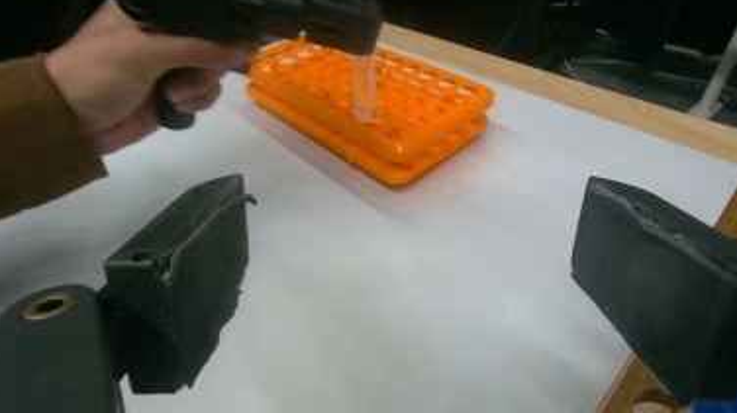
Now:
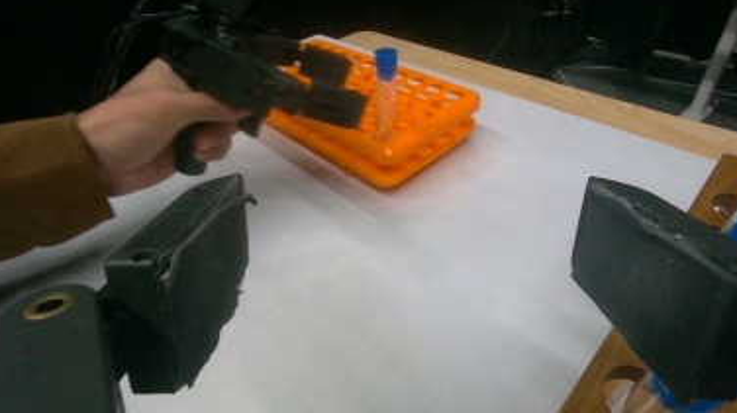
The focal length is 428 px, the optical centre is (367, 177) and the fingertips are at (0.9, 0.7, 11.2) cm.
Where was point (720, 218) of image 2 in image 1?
out of view
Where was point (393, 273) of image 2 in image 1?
[402, 273]
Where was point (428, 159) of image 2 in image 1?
[439, 156]
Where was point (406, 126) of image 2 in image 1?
[418, 122]
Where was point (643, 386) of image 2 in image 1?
out of view
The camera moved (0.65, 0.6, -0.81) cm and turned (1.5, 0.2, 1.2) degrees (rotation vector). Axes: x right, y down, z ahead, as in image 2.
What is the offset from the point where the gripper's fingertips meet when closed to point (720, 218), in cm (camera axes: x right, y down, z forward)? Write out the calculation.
In image 1: out of view, so can't triangulate
Depth ≈ 19.0 cm
Right of the camera ≈ 15.9 cm
Down from the camera ≈ 1.8 cm
Offset = (right, down, depth) - fingertips = (15.9, 1.8, 19.0) - (0.9, 0.7, 11.2) = (15.0, 1.1, 7.8) cm
Would closing now pinch that exact spot? no
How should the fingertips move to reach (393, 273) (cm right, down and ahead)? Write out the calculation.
In image 1: (402, 273)
Lens distortion: small, but there's too little parallax to triangulate reliably
Depth ≈ 28.8 cm
Right of the camera = (x - centre x) · depth / focal length = (393 - 367) · 28.8 / 428 = 1.7 cm
Down from the camera = (y - centre y) · depth / focal length = (273 - 177) · 28.8 / 428 = 6.5 cm
Offset = (right, down, depth) - fingertips = (1.7, 6.5, 28.8) - (0.9, 0.7, 11.2) = (0.8, 5.8, 17.6) cm
Would closing now pinch that exact spot? no
